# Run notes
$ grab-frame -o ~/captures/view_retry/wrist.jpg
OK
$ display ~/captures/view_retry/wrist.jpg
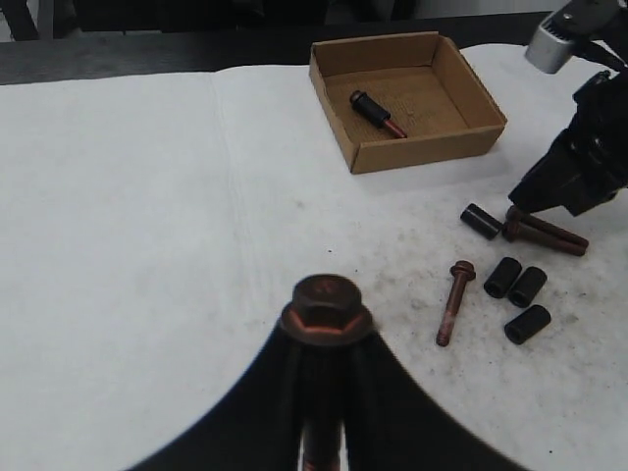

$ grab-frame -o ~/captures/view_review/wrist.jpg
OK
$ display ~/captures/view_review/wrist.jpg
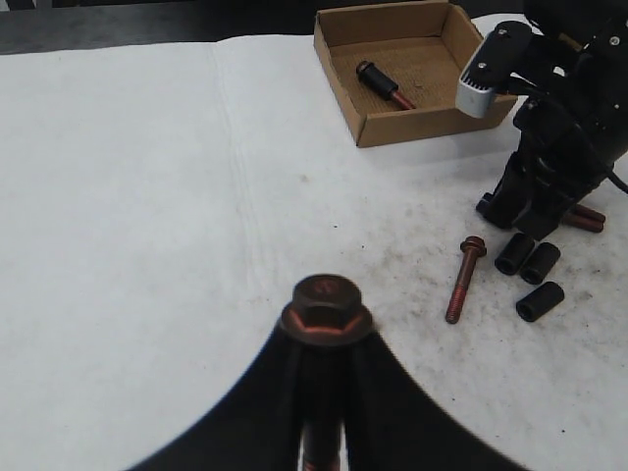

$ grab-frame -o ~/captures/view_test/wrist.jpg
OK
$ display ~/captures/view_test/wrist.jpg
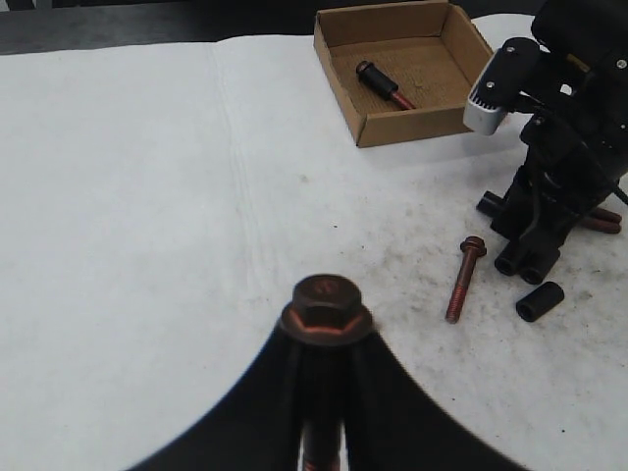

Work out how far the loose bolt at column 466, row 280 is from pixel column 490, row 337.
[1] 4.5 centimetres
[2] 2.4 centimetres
[1]
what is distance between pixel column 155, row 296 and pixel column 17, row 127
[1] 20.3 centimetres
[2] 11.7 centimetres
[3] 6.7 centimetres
[1]
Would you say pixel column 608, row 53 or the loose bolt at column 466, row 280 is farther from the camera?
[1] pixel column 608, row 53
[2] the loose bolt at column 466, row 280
[2]
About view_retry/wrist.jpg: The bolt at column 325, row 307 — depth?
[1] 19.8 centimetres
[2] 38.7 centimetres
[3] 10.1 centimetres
[3]
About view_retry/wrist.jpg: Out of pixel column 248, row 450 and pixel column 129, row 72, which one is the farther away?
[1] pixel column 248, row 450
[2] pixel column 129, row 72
[2]
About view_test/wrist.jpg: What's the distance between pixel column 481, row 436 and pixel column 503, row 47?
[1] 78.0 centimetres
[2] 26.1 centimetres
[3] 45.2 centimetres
[2]
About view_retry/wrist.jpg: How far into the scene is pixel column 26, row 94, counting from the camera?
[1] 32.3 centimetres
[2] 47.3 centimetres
[2]
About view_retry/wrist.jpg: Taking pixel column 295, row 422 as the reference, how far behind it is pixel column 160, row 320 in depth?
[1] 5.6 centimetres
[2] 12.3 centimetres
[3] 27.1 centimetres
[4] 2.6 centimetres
[3]
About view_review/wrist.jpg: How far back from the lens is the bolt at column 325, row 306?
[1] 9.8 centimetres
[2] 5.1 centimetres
[1]
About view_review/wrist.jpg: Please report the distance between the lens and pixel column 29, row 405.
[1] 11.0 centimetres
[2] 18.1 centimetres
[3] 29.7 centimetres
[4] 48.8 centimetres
[3]
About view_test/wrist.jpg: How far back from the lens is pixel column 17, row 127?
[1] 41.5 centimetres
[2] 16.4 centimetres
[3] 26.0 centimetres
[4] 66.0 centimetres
[1]
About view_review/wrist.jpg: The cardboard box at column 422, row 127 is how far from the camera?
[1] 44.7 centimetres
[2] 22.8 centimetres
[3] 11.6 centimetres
[1]
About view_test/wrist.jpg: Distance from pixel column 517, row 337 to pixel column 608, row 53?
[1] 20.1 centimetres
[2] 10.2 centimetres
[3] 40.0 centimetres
[1]
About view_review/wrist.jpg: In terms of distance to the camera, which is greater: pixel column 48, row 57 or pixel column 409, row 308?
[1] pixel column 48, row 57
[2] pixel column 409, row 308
[1]
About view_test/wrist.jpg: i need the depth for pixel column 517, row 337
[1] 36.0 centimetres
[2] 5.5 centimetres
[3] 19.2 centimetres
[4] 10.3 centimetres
[1]
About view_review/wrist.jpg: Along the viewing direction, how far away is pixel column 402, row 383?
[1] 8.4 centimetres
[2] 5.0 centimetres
[1]
